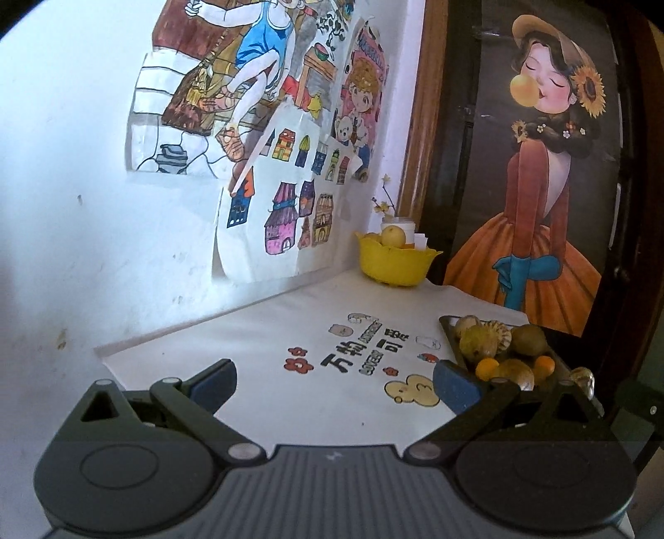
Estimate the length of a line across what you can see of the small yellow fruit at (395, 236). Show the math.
Real span ≈ 5.6 cm
Endpoints: (381, 234), (406, 238)
Span in pixels = √((406 − 381)² + (238 − 234)²) = 25 px
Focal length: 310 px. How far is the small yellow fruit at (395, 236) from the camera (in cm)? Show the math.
Depth = focal length × real span / span in pixels = 310 × 5.6 / 25 = 69.4 cm
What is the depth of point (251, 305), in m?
0.440
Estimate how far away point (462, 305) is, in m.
0.673
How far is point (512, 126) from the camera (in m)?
0.823
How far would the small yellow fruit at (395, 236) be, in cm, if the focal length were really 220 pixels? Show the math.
Depth = focal length × real span / span in pixels = 220 × 5.6 / 25 = 49.3 cm
